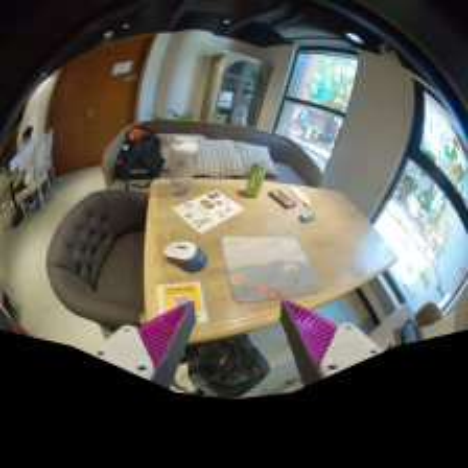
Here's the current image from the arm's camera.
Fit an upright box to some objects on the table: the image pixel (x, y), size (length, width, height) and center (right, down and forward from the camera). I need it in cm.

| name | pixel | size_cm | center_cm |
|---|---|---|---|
| white and blue mouse | [186, 255] | [10.4, 6.1, 4.0] | [-12.1, 5.5, 44.1] |

